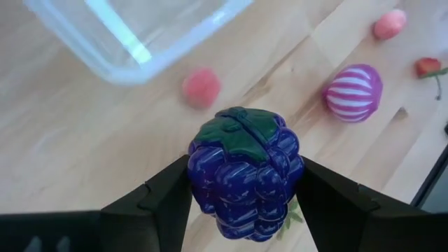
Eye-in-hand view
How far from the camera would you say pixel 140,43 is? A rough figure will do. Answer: 177 mm
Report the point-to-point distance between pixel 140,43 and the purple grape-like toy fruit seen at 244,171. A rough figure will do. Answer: 150 mm
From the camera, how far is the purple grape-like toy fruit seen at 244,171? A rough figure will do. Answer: 74 mm
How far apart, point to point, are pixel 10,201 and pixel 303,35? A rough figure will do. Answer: 275 mm
